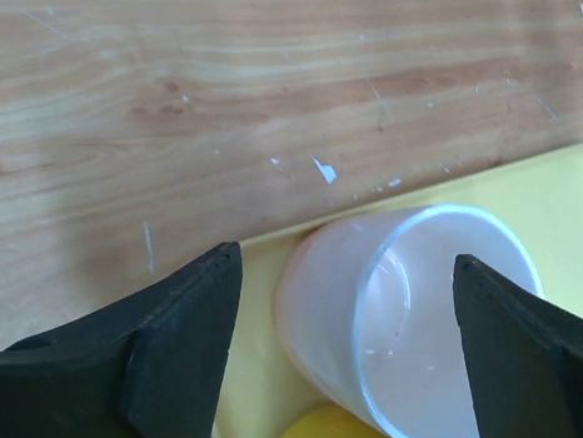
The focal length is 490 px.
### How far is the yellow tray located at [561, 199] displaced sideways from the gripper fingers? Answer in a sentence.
The left/right displacement of the yellow tray relative to the tool tip is 14.2 cm to the right.

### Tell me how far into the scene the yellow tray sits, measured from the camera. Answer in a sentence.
The estimated depth of the yellow tray from the camera is 33.1 cm.

